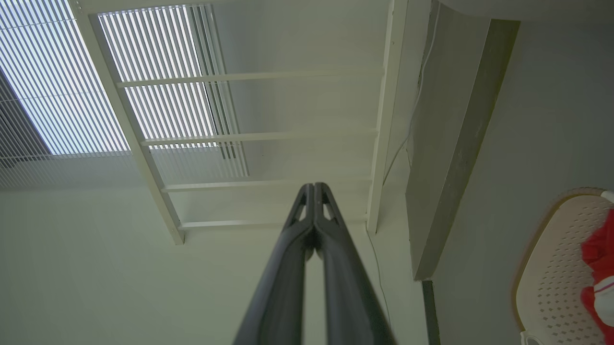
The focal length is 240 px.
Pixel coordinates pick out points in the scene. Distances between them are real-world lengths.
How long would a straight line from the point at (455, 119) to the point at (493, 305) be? 20.4 inches
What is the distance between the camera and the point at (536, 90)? 18.6 inches
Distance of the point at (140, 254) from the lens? 40.5 inches
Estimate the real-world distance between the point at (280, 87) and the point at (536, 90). 29.6 inches
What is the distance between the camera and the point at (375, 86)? 36.5 inches
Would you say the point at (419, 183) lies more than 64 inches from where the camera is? nope
